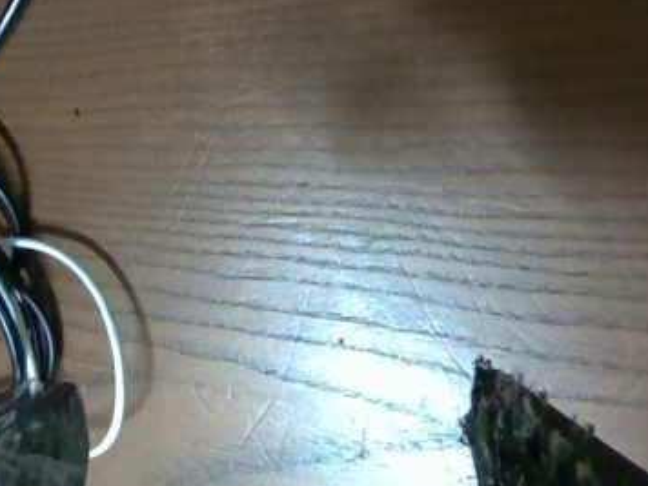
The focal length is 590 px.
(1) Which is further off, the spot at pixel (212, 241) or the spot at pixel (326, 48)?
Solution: The spot at pixel (212, 241)
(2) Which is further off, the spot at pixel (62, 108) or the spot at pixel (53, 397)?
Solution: The spot at pixel (62, 108)
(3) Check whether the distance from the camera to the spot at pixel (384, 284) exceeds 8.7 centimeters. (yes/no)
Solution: Yes
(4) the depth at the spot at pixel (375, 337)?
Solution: Around 16.4 centimeters
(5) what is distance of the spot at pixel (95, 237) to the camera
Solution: Around 17.9 centimeters
